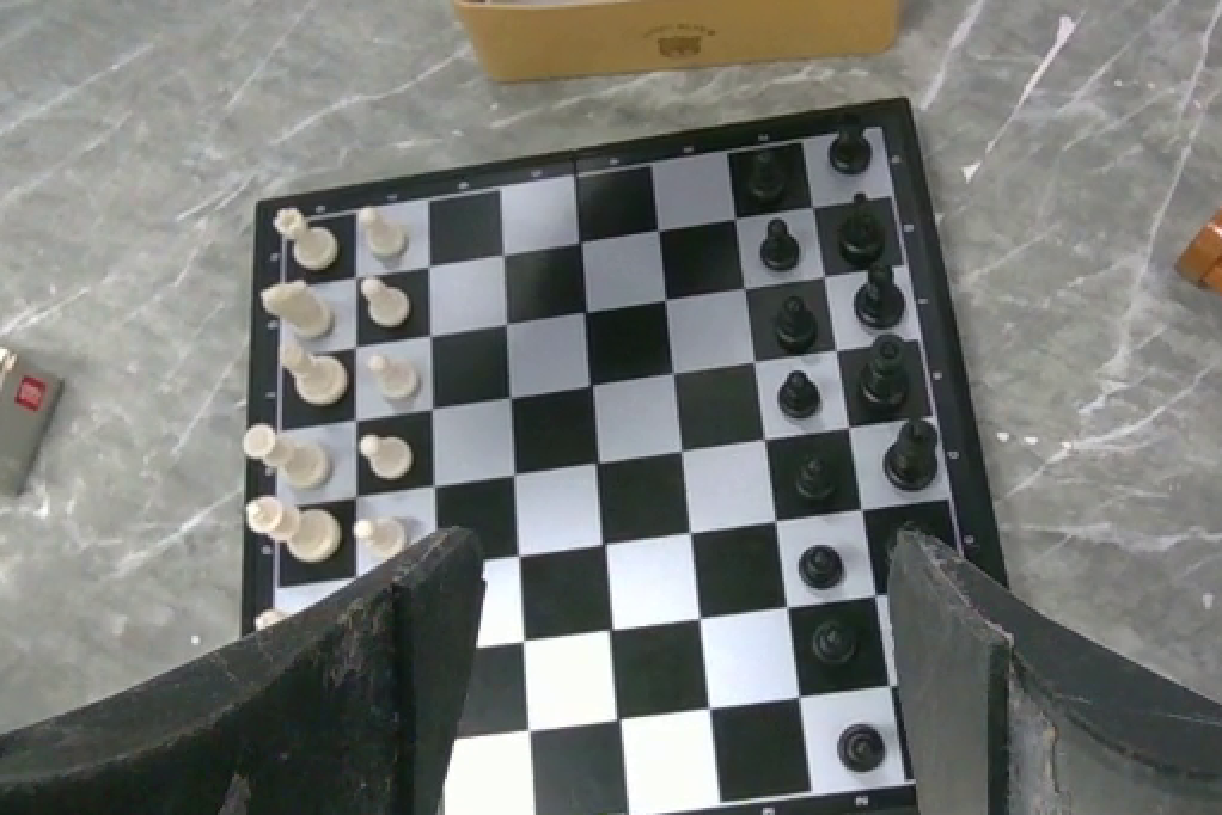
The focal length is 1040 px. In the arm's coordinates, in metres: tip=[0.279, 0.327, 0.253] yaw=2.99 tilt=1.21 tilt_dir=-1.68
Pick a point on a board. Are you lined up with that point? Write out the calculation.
Board: pixel (594, 424)
Where the gripper would land if it went straight down: (773, 701)
Error right in the image: about -0.067 m
Error up in the image: about 0.103 m
Image right, in the arm's axes = (cos(yaw), sin(yaw)) = (cos(2.99), sin(2.99)) = (-0.989, 0.151)
Image up, in the arm's axes = (-sin(yaw), cos(yaw)) = (-0.151, -0.989)
Move = error right * image right + error up * image up = -0.067 * (-0.989, 0.151) + 0.103 * (-0.151, -0.989) = (0.051, -0.112) m
Target = tip + move = (0.279, 0.327) + (0.051, -0.112) = (0.330, 0.215) m
Length of the move = sqrt(0.051^2 + (-0.112)^2) = 0.123 m
Lined up (within 0.02 m)? 0.123 >= 0.02, so no
